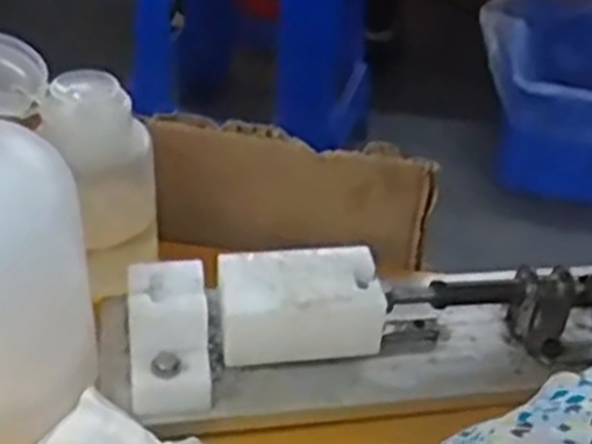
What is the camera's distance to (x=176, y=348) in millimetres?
399

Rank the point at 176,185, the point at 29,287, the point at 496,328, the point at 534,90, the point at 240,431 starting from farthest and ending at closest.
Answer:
the point at 534,90, the point at 176,185, the point at 496,328, the point at 240,431, the point at 29,287

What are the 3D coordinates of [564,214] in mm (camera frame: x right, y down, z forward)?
(501, -14, 1688)

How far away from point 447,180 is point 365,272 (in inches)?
50.67

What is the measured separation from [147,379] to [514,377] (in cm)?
16.7

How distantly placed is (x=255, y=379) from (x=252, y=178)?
0.130 meters

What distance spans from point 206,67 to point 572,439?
1.528 meters

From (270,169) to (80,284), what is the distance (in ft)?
0.493

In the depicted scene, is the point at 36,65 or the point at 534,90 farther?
the point at 534,90

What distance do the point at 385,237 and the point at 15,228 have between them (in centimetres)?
21.5

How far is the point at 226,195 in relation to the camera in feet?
1.672

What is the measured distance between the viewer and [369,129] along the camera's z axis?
6.164ft

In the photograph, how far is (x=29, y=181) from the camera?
0.353 m

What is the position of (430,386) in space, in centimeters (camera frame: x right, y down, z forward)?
(6.2, 7.5, 41.9)

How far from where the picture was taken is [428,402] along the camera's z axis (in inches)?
16.28

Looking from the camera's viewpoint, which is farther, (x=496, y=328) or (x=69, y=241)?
(x=496, y=328)

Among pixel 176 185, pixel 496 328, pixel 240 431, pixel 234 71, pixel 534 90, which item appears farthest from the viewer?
pixel 234 71

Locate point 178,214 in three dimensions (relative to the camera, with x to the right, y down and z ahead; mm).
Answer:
(-65, -4, 517)

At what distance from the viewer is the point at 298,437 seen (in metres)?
0.409

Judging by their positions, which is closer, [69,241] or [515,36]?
[69,241]

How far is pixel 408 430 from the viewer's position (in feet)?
1.366

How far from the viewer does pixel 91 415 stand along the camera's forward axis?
38.3cm

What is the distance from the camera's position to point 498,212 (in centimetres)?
166.8
